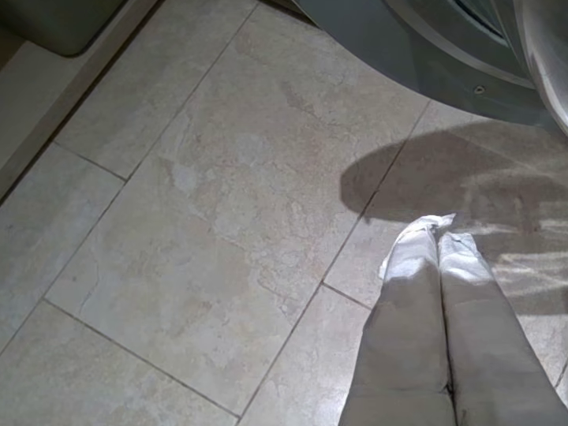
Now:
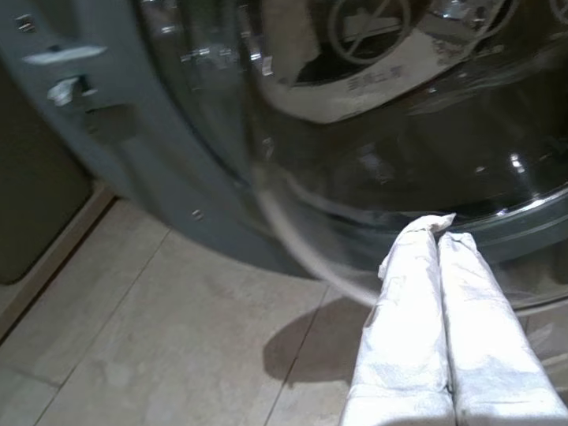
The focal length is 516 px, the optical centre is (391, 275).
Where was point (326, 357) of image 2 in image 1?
[408, 196]
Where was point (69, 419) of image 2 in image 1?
[135, 216]
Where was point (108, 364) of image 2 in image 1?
[175, 165]
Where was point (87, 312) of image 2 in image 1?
[153, 104]
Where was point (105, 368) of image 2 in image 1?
[172, 168]
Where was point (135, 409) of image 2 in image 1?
[202, 217]
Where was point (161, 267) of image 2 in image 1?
[234, 63]
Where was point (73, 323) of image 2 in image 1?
[139, 114]
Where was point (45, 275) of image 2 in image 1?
[108, 53]
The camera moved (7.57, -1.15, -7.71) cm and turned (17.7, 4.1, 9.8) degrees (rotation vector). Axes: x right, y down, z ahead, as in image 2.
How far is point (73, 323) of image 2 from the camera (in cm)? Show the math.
Same point in image 1: (139, 114)
Lens distortion: small
Corrected for the turn = (139, 114) rotated by (-17.7, -4.1, -9.8) degrees = (91, 323)
Parallax in x = 91 - 73 = 18 px
Pixels from centre = 91 - 391 = -300 px
Depth = (focal length · move right - pixels from centre · move ahead) / parallax = (516 · 7.57 - (-300) · (-7.71)) / 18 = (3906.12 - 2313) / 18 = 1593.12 / 18 = 88.5 cm
